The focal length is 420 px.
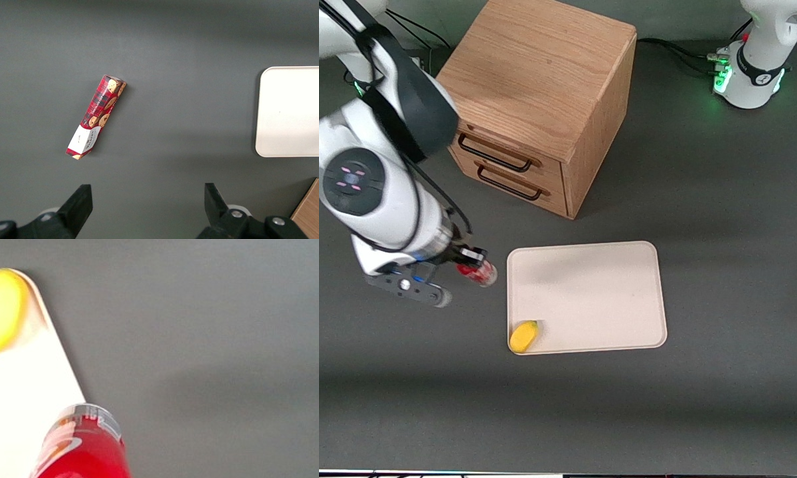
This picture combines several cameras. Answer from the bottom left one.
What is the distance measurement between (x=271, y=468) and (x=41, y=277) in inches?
12.57

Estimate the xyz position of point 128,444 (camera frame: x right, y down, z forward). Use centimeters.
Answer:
(-3.3, 9.2, 44.4)

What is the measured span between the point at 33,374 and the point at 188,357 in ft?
0.527

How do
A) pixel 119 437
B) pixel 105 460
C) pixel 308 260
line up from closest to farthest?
pixel 105 460, pixel 119 437, pixel 308 260

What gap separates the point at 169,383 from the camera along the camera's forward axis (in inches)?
17.38

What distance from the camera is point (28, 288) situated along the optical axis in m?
0.407

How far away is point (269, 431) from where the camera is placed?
0.464 metres

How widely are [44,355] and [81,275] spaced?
90mm

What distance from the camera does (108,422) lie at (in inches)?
9.49

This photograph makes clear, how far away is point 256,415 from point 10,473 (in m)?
0.273

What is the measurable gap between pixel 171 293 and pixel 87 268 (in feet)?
0.287

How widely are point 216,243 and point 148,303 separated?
0.087 m

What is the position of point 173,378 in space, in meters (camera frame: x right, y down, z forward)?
(0.013, 0.021, 0.441)

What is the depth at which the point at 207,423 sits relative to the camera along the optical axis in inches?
17.84

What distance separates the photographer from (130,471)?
44.9 cm

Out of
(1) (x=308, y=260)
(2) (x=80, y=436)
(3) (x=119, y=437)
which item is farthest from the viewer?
(1) (x=308, y=260)

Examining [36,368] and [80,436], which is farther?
[36,368]

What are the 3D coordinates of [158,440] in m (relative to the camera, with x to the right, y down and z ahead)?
(-0.001, 0.089, 0.448)

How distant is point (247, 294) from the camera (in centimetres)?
44.0

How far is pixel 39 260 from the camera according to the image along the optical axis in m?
0.406

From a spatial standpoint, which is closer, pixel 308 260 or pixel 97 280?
pixel 97 280

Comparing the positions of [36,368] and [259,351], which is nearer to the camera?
[36,368]

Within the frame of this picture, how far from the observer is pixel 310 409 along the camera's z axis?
18.35 inches
